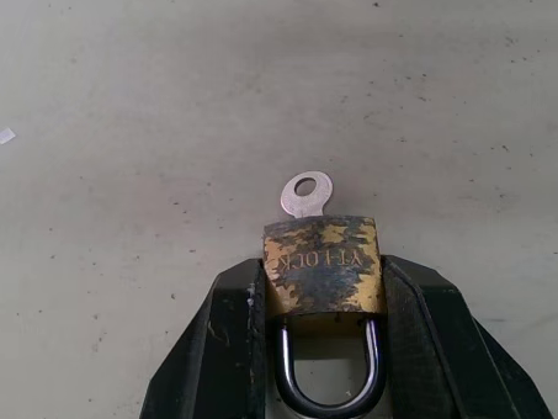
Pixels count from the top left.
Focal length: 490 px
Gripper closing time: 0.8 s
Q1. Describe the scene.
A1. A worn, gold-coloured padlock with dark patches sits between two black gripper fingers, with a key in it and its shackle pointing toward the bottom of the photo. Behind it is a plain grey surface scattered with small dark specks.

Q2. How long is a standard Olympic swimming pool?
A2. A standard Olympic swimming pool is 50 metres long.

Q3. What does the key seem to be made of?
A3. Silvery metal

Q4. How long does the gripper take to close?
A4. 0.8 s

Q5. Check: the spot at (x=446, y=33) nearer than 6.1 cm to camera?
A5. Nope

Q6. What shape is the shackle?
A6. A U shape

